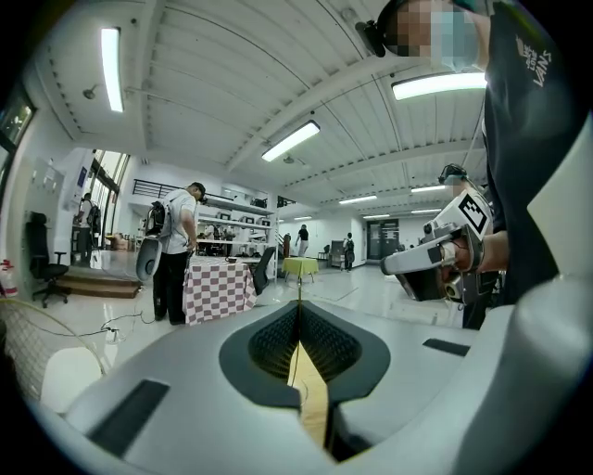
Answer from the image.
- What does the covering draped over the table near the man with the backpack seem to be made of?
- It seems to be made of cloth.
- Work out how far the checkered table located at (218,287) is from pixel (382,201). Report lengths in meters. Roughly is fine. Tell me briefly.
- Approximately 6.2 m.
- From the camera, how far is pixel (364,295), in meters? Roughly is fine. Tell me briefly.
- About 3.0 m from the camera.
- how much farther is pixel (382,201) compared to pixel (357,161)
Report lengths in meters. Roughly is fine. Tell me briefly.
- It's 2.2 m farther away.
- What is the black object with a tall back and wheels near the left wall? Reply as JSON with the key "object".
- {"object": "office chair"}
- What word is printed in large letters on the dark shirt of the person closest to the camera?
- The word VANS
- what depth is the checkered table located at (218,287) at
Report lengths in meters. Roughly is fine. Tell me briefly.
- Roughly 1.3 m from the viewpoint.
